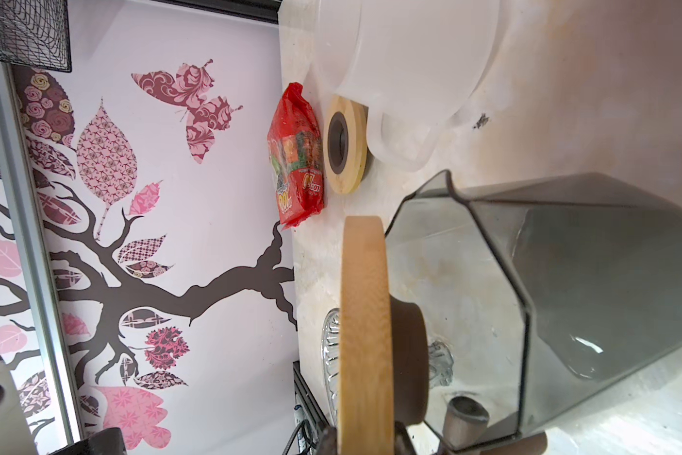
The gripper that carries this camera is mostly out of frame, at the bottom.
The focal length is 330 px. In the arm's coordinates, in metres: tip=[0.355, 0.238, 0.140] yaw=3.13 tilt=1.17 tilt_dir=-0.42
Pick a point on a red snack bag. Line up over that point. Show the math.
Red snack bag: at (296, 154)
Where the gripper would land: (617, 360)
Offset right in the image ≈ -0.394 m
Offset up in the image ≈ 0.149 m
Image right, in the arm's axes = (cos(yaw), sin(yaw)) = (cos(3.13), sin(3.13)) = (-1.000, 0.012)
Image up, in the arm's axes = (-sin(yaw), cos(yaw)) = (-0.012, -1.000)
Move = offset right × image right + offset up × image up = -0.394 × (-1.000, 0.012) + 0.149 × (-0.012, -1.000) = (0.392, -0.154) m
New position = tip + move = (0.355, 0.238) + (0.392, -0.154) = (0.747, 0.084) m
Length of the move = √(0.392² + (-0.154)²) = 0.421 m
Lined up before moving (within 0.02 m)? 0.421 ≥ 0.02, so no
